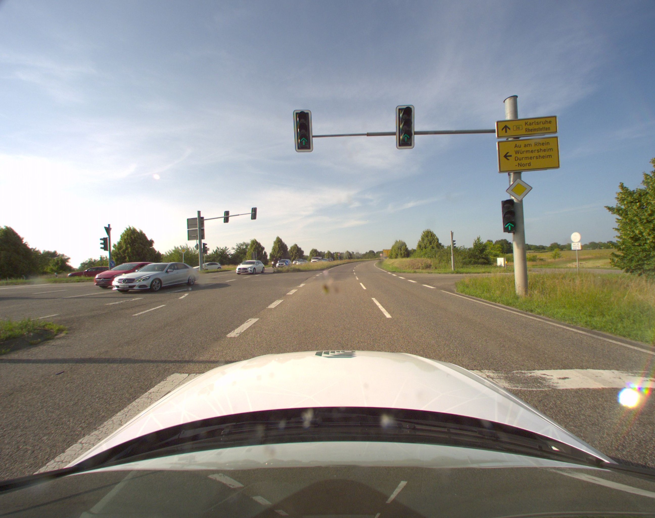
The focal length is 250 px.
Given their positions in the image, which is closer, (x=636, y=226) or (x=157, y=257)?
(x=636, y=226)

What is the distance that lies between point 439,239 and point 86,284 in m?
45.9

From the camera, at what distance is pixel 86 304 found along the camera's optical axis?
8.78 meters

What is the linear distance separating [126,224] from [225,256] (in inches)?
1430

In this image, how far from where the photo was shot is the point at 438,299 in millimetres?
9066

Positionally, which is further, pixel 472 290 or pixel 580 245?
pixel 580 245

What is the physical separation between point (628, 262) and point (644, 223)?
199 centimetres

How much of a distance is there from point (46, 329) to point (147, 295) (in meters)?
6.37

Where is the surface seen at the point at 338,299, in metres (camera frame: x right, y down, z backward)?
(0.23, 1.56, -9.17)

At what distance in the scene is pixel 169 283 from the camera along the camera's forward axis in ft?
43.4

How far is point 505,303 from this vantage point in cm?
790

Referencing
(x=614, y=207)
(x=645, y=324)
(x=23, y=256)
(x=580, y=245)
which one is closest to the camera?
(x=645, y=324)

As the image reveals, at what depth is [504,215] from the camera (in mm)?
8687

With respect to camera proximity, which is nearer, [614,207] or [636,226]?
[636,226]

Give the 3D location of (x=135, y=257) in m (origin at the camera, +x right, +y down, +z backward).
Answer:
(-30.20, 0.02, -37.67)

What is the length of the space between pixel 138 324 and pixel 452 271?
2434cm

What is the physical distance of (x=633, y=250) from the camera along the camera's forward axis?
11.1 metres

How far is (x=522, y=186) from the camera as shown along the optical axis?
8570 mm

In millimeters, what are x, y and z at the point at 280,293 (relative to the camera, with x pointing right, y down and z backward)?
(-2295, 1587, -10857)

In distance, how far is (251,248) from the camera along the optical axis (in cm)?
6752

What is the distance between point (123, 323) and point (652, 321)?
11.5 m

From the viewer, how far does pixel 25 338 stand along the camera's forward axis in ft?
14.9

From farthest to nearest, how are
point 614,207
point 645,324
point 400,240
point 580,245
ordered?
point 400,240
point 580,245
point 614,207
point 645,324
